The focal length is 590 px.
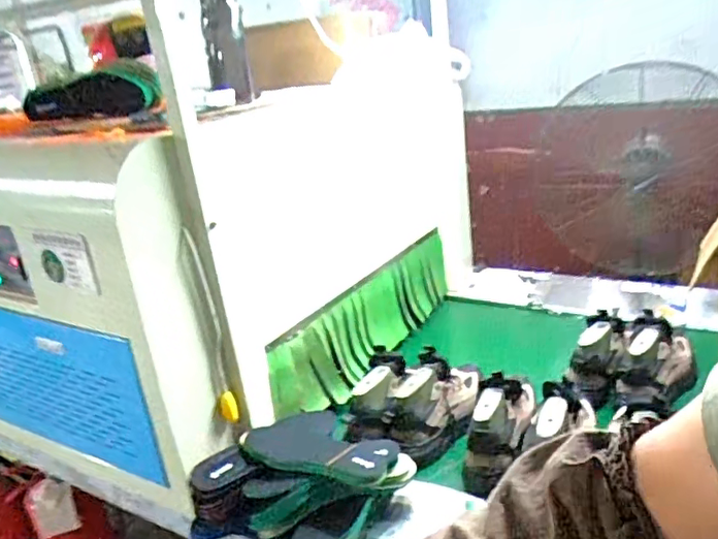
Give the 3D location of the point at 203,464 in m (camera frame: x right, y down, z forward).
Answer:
(-0.269, 0.339, 1.048)

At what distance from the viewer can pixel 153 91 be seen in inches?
44.35

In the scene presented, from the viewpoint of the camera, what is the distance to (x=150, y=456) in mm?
1087

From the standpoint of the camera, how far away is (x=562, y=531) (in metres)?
0.342

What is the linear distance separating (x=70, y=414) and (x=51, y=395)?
0.059m

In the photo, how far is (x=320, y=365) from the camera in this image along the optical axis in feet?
4.372

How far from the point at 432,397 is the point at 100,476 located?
68.4 cm

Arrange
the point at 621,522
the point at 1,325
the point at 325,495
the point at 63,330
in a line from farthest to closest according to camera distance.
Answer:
the point at 1,325, the point at 63,330, the point at 325,495, the point at 621,522

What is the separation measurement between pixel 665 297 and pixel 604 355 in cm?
60.0

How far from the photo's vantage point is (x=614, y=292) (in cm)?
171.1

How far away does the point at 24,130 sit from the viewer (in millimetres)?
1165

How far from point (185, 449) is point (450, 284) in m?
1.089

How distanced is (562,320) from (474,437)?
793 millimetres

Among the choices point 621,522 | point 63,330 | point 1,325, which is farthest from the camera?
point 1,325

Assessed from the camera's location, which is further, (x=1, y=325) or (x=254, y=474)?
(x=1, y=325)

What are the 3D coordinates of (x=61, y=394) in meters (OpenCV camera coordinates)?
(-0.583, 0.246, 1.193)

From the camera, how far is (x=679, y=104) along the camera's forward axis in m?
2.056

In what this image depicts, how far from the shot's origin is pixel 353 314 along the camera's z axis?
4.717ft

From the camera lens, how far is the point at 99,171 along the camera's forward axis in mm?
947

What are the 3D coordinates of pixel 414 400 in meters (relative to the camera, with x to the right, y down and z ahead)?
(0.111, 0.261, 1.184)

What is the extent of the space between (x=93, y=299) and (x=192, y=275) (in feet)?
0.540

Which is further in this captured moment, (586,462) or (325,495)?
(325,495)

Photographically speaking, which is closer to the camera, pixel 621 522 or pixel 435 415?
pixel 621 522
